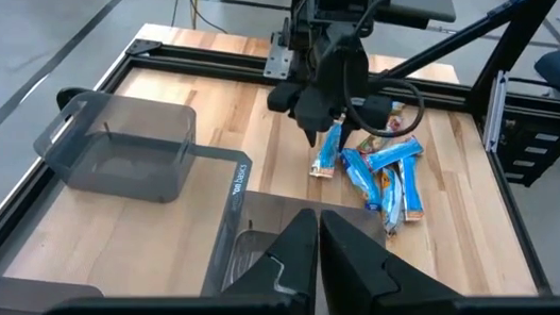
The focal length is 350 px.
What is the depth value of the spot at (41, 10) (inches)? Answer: That's 101.0 in.
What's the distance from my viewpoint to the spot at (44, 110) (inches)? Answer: Depth: 73.8 in.
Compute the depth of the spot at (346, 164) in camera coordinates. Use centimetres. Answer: It's 57.3 cm away.
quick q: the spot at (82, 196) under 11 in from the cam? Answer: no
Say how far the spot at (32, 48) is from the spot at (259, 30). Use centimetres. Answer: Just about 151.3 cm.
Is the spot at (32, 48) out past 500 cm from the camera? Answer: no
